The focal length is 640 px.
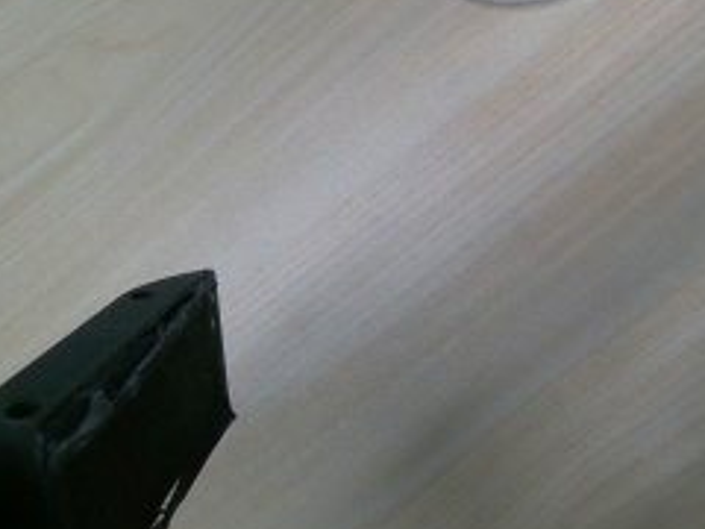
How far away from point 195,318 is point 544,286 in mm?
69

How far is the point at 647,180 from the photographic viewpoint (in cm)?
12.2

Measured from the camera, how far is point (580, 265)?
0.123 meters

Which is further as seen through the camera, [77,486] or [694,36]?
[694,36]

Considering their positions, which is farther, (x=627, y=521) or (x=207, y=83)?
(x=207, y=83)

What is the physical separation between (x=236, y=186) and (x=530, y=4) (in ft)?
0.265

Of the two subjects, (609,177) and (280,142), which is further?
(280,142)

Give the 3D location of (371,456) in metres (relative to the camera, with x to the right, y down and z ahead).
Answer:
(0.004, 0.039, 0.131)

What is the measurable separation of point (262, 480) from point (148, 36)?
0.390ft

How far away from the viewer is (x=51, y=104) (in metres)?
0.185

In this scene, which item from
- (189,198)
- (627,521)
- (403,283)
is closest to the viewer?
(627,521)

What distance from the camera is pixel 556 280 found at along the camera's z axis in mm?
124

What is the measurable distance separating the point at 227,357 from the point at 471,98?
0.260 ft

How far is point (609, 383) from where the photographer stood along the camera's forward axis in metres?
0.115

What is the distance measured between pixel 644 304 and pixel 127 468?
91mm

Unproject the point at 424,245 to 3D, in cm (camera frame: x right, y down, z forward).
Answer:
(1.6, -0.4, 13.7)

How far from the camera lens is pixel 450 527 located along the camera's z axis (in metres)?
0.121

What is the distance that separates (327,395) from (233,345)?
25 mm

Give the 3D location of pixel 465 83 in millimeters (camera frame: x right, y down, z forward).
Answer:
(26, -41, 143)

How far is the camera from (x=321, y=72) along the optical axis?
0.517ft

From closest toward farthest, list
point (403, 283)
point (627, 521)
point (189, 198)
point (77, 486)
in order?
point (77, 486) < point (627, 521) < point (403, 283) < point (189, 198)

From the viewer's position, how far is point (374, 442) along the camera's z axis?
5.16 inches

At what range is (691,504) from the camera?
10.4 cm
